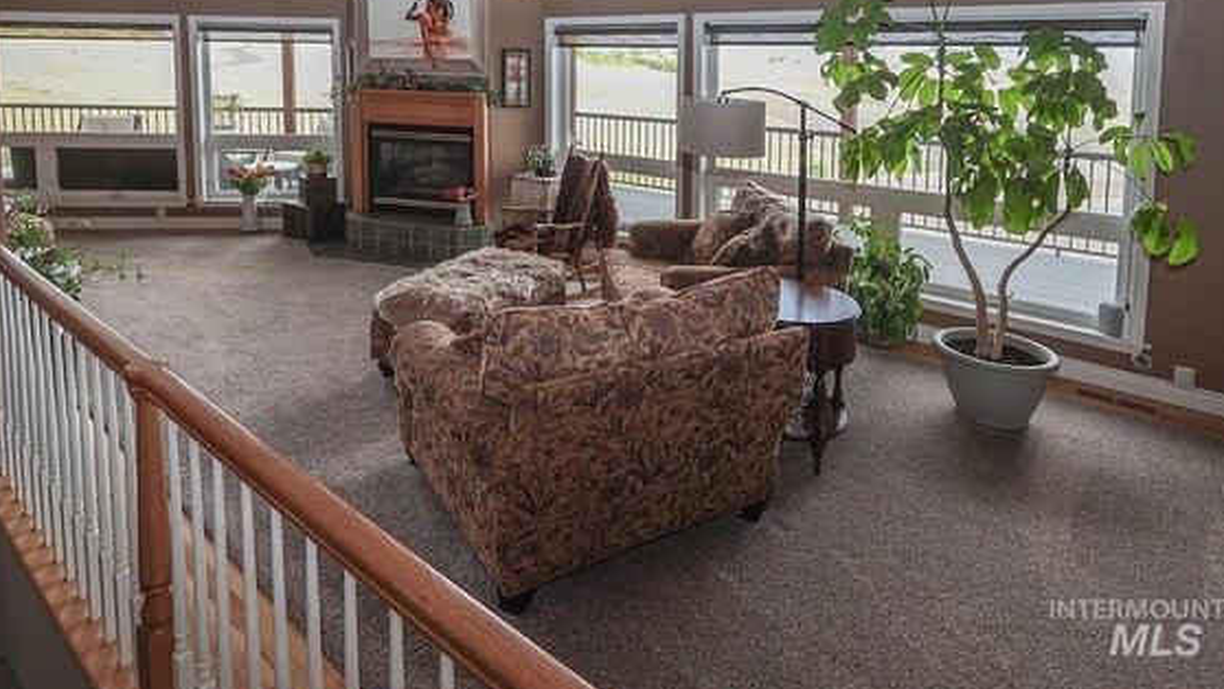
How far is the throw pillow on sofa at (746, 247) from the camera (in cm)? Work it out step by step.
Opposite edges: (710, 262), (772, 262)
True span ≈ 33.7 cm
Span in pixels = 772 - 710 = 62 px
Focal length ≈ 980 px
Distance from the camera = focal length × true span / span in pixels = 980 × 33.7 / 62 = 532.7 cm
